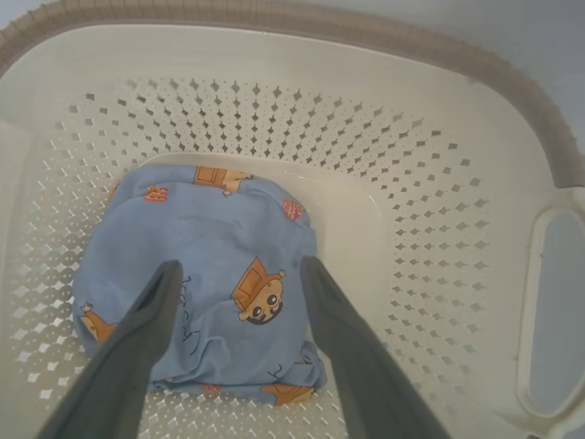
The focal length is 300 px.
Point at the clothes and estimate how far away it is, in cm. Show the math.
Position in the image: (202, 238)
Edge pixels: (191, 393), (220, 168)
Apparent size = √((220 − 191)² + (393 − 168)²) = 227 px
True size ≈ 15.1 cm
Depth = focal length × true size / apparent size = 300 × 15.1 / 227 = 20.0 cm
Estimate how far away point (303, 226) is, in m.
0.213
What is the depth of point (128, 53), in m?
0.140
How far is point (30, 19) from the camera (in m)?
0.115
